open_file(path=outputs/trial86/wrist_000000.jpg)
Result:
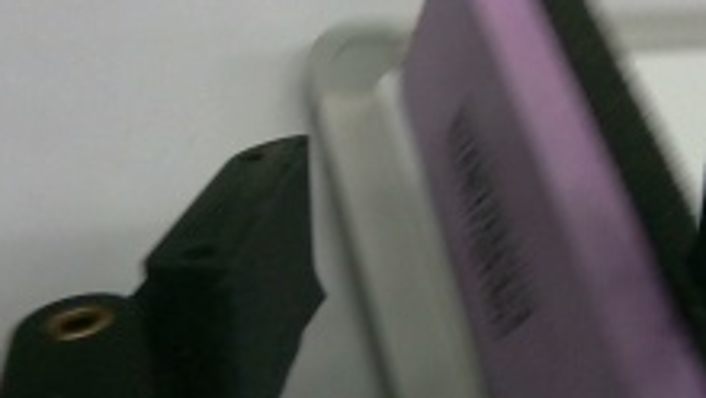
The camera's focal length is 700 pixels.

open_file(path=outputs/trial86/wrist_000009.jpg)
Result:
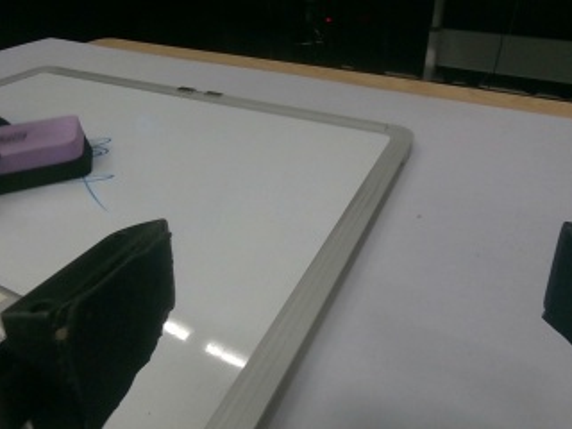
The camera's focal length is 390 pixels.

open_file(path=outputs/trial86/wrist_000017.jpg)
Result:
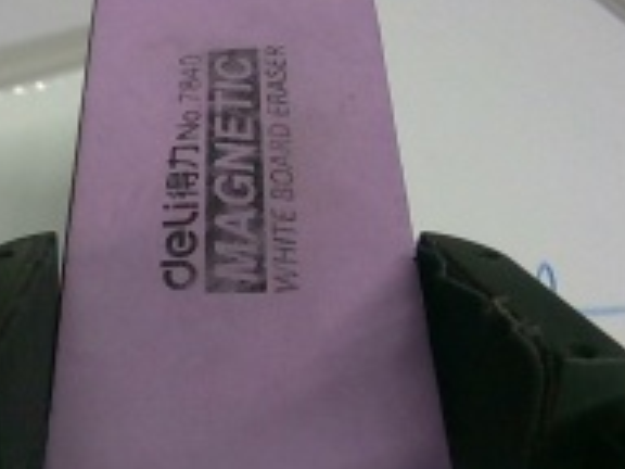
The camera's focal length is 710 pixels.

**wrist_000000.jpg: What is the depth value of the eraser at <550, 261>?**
About 11.3 cm.

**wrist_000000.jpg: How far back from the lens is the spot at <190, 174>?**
About 17.2 cm.

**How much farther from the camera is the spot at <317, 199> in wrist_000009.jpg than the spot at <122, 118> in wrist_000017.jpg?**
15.1 cm.

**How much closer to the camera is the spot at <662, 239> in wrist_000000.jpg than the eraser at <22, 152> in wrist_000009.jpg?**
15.5 cm.

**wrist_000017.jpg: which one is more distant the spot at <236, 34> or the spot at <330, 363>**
The spot at <236, 34>.

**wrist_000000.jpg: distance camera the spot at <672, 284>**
About 10.0 cm.

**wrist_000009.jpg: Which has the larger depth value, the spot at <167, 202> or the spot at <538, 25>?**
The spot at <538, 25>.

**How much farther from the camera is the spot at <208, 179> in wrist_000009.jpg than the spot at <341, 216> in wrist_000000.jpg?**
10.3 cm.

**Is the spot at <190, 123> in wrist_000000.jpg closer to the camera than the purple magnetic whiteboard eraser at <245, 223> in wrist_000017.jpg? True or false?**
False.

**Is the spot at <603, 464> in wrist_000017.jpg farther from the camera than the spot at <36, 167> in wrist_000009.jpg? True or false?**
False.

